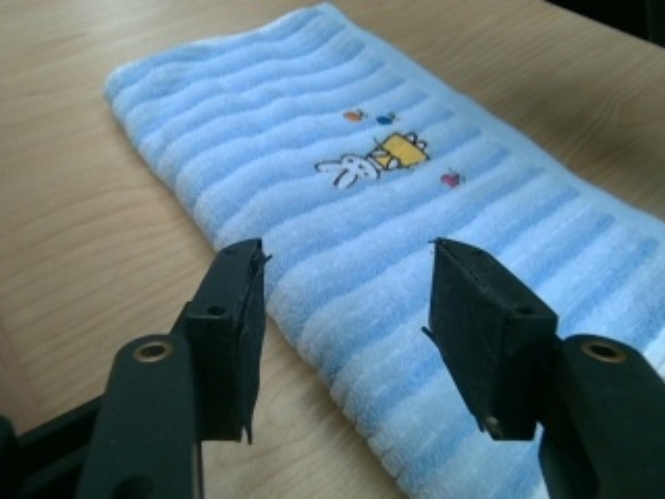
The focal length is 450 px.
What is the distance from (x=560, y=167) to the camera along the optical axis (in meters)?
0.217

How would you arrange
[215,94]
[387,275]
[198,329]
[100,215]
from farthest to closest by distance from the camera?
[215,94] > [100,215] > [387,275] > [198,329]

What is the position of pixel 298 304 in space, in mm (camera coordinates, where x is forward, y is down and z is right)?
(156, 19, -12)

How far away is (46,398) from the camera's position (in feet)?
0.460

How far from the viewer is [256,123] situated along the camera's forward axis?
21.2 cm

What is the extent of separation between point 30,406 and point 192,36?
259mm

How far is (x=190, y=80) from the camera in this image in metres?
0.231

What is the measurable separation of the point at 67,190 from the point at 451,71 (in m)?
0.233

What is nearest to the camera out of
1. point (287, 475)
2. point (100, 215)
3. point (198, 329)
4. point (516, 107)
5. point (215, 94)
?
point (198, 329)

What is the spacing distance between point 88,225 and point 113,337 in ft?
0.191

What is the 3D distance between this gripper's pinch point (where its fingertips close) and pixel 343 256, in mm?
55

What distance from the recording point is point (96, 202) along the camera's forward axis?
0.195 m

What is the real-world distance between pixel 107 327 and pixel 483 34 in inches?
12.24

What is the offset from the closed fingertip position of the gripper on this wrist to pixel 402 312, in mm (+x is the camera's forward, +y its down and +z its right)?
(45, 15, 22)

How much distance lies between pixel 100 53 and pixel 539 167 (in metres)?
0.263

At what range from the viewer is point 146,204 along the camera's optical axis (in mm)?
197

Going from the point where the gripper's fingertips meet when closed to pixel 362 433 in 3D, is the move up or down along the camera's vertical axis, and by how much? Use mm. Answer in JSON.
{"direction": "down", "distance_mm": 49}

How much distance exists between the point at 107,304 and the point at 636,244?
0.688 ft

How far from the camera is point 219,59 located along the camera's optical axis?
0.807ft

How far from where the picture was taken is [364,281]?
0.538 ft

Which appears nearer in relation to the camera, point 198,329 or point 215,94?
point 198,329

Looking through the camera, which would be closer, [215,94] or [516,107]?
[215,94]

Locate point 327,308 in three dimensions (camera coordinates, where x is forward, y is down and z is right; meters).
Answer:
(0.155, 0.020, -0.002)

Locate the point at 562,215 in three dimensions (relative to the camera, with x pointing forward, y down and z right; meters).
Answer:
(0.199, -0.015, 0.098)

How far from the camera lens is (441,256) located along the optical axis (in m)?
0.100

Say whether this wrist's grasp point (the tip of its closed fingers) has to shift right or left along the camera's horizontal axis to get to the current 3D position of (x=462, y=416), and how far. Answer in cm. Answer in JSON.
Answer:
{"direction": "right", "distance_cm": 3.7}
